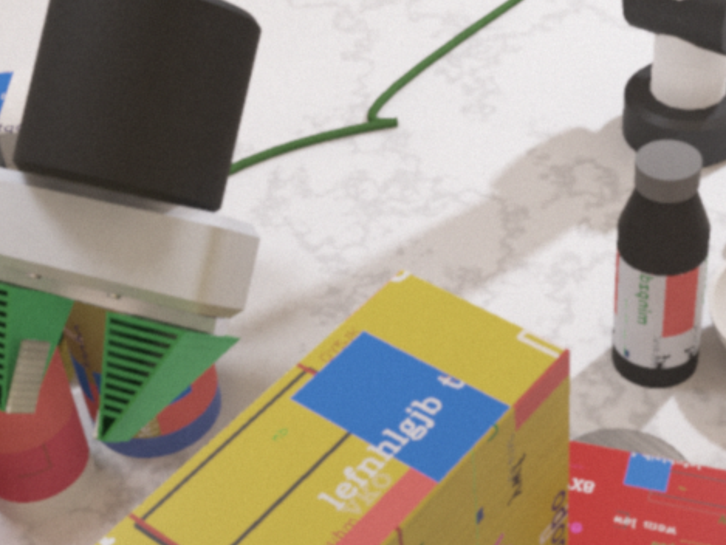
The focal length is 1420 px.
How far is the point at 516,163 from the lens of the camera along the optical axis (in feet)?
2.832

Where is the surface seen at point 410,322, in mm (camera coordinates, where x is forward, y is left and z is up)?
(353, -12, -12)

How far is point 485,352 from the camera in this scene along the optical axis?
0.344 metres

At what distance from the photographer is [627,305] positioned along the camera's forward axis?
2.266ft

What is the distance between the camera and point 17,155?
483mm

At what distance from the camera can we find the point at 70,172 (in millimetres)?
466

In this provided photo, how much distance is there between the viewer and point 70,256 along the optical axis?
1.595 feet

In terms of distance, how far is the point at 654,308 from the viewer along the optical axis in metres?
0.681

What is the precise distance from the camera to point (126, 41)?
1.526 feet

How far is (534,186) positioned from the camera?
84.5 centimetres
